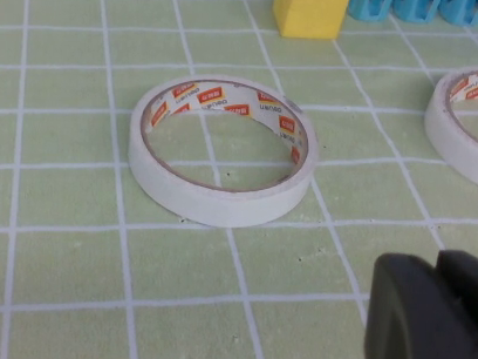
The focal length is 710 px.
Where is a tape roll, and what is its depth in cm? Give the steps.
Pixel: (210, 204)
Endpoints: (130, 138), (315, 164)
Size in the image = sqrt((315 - 130)**2 + (164 - 138)**2) = 187 px
Real size ~ 9.6 cm
Distance = focal length * real size / size in the image = 710 * 9.6 / 187 = 36.4 cm
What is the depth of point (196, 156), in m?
0.390
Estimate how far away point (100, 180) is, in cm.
36.8
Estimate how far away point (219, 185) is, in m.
0.374
